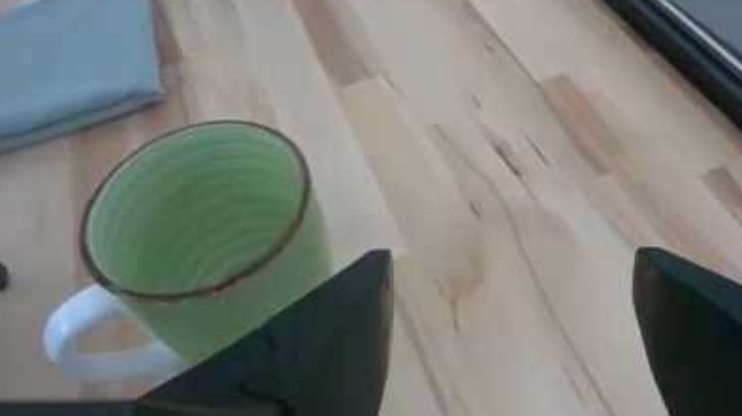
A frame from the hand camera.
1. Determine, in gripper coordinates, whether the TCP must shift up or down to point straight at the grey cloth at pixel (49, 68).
Down
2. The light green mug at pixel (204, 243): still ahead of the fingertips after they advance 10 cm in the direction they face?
Yes
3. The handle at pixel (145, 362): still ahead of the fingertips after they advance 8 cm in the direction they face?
Yes
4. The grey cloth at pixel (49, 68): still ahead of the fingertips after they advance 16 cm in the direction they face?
Yes
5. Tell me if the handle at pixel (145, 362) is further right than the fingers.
No
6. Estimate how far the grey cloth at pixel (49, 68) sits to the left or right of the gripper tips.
Left: 29.8 cm
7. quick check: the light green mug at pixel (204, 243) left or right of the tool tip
Left
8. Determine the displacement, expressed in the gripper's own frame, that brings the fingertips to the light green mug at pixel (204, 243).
Left: 13.1 cm / down: 8.2 cm / forward: 16.4 cm
